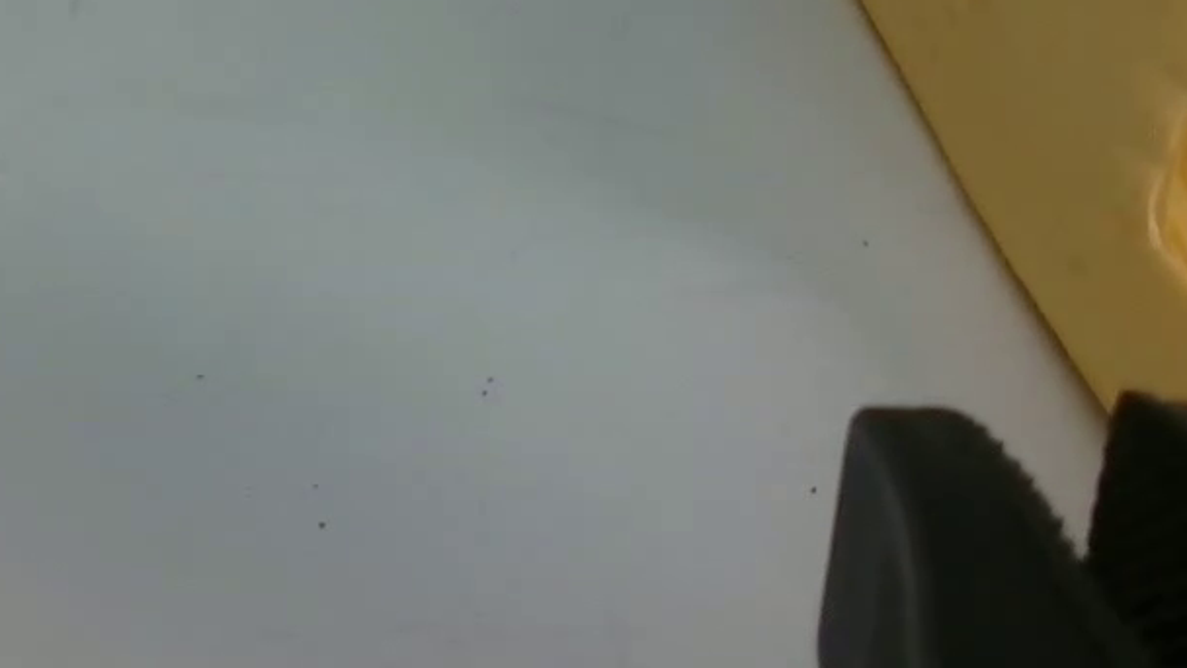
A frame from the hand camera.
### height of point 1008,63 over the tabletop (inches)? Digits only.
0.9

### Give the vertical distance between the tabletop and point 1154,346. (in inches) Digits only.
0.7

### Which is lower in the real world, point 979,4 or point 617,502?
point 617,502

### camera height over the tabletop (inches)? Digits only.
7.5

